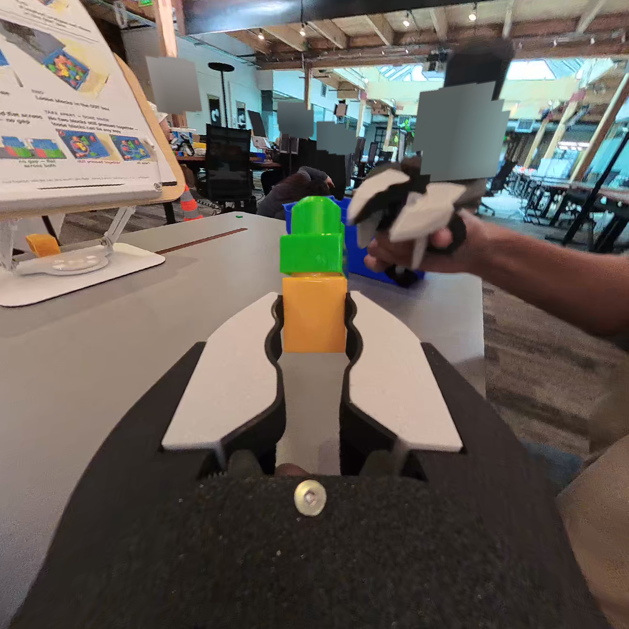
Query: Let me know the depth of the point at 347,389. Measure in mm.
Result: 75 millimeters
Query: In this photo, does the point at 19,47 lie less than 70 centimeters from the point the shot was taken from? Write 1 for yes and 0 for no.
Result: 1
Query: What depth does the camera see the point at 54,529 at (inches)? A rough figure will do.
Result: 6 inches
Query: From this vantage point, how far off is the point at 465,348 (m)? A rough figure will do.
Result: 0.34 meters
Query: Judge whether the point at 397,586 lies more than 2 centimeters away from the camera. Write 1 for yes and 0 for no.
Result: 1
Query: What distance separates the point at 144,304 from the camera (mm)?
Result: 370 millimeters
